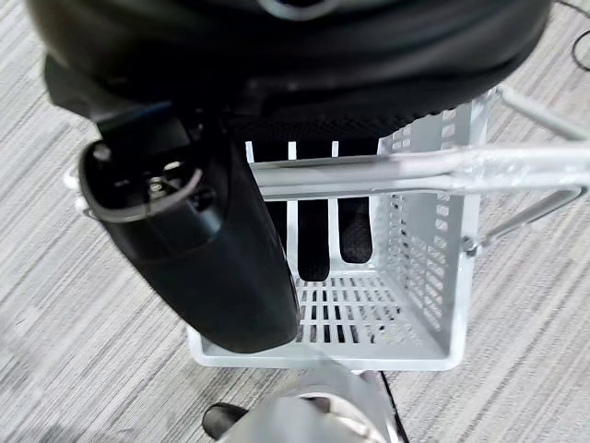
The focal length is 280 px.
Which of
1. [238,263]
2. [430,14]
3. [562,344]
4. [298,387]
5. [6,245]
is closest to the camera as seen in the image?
[430,14]

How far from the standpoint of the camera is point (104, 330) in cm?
67.5

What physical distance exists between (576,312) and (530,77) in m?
0.528

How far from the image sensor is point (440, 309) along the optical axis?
27.2 cm

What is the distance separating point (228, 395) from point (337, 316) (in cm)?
43.1

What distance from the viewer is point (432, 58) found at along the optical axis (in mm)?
47

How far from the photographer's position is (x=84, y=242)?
72.1cm

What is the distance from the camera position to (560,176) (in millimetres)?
102

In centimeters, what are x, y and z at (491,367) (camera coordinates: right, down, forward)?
(40.8, 28.3, 57.5)

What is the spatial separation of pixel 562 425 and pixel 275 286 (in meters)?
0.807

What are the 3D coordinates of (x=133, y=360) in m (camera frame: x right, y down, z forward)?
(-0.381, 0.304, 0.654)

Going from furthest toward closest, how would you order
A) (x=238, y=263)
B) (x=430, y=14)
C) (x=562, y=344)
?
1. (x=562, y=344)
2. (x=238, y=263)
3. (x=430, y=14)

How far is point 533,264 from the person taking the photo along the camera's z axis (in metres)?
0.603

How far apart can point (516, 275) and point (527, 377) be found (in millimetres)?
208

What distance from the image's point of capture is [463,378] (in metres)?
0.577

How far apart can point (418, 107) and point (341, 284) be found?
393mm

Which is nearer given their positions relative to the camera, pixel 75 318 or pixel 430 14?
pixel 430 14

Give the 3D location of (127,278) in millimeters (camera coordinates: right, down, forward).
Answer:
(-417, 117, 692)

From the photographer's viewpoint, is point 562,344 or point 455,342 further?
point 562,344

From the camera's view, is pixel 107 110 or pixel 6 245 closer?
pixel 107 110

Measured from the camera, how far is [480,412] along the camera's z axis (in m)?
0.562

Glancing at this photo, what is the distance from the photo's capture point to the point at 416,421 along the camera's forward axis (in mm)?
569

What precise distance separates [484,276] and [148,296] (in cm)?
77.8
